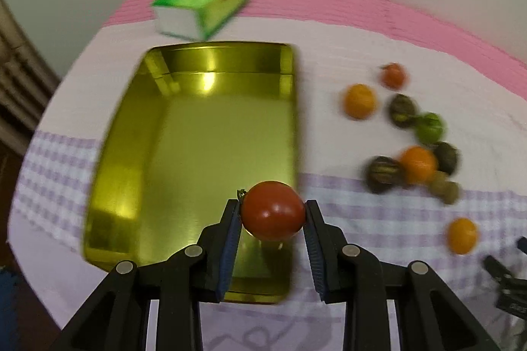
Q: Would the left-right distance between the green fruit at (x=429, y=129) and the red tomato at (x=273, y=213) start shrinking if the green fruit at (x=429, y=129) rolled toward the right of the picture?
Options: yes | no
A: no
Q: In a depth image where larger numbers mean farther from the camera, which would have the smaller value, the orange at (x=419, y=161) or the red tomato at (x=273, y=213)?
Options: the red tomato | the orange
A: the red tomato
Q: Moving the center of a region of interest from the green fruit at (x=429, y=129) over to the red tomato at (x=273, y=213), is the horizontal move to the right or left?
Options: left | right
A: left
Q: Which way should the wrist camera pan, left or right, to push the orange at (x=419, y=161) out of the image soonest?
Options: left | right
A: left
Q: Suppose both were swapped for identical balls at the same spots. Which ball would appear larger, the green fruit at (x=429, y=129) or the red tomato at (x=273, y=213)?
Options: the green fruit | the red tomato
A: the red tomato
